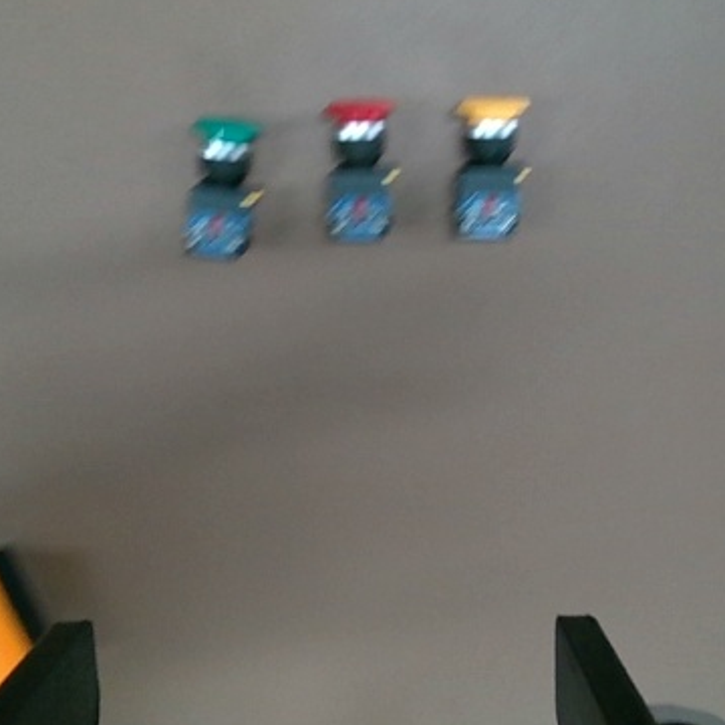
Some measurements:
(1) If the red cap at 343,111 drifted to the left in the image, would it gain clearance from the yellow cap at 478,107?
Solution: Yes.
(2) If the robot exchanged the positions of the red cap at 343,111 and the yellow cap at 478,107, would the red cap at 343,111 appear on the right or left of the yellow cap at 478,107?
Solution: Right.
